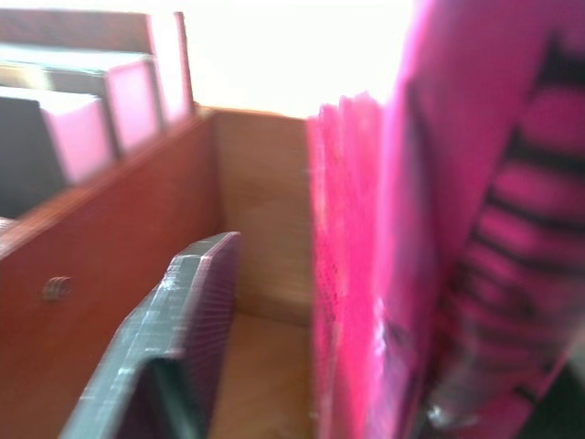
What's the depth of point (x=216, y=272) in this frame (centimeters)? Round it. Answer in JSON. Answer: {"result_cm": 8}
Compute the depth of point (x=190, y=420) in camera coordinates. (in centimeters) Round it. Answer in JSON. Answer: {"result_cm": 6}
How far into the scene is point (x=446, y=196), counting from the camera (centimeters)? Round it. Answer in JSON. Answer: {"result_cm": 5}
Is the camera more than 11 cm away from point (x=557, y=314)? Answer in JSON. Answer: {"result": false}
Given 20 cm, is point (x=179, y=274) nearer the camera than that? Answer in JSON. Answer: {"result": true}
